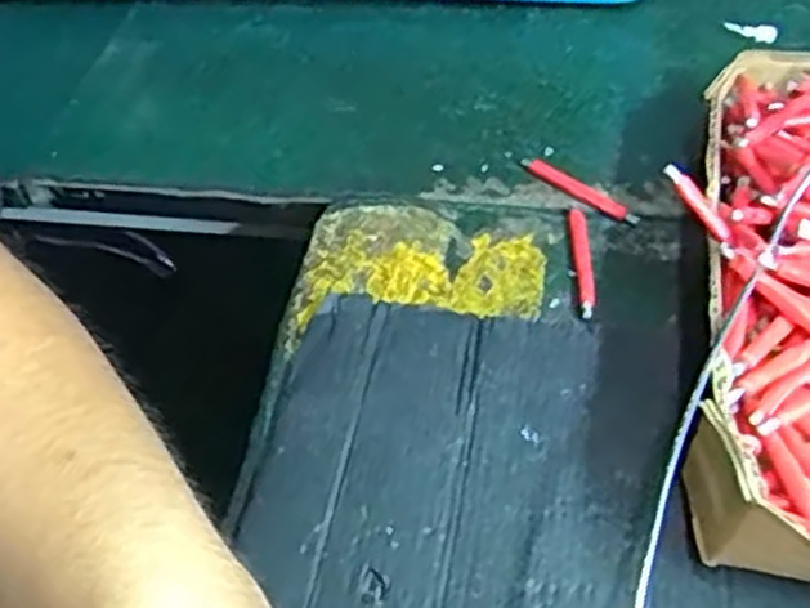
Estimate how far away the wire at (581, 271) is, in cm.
36.1
